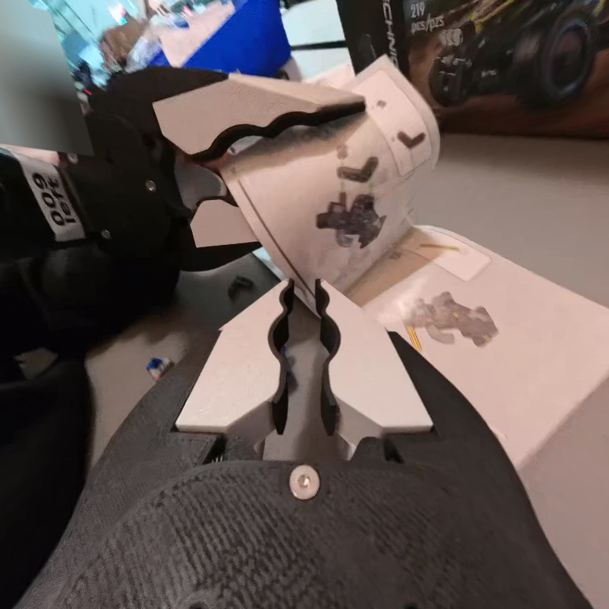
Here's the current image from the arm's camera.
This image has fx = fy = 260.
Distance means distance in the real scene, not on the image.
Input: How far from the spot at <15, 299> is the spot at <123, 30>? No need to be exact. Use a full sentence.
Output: The actual distance between the spot at <123, 30> and the spot at <15, 299> is close to 171 cm.
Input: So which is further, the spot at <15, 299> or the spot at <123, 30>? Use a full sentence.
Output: Between the spot at <15, 299> and the spot at <123, 30>, the more distant from the lens is the spot at <123, 30>.
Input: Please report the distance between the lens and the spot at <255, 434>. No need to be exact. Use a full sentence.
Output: In camera coordinates, the spot at <255, 434> has a depth of 7 cm.
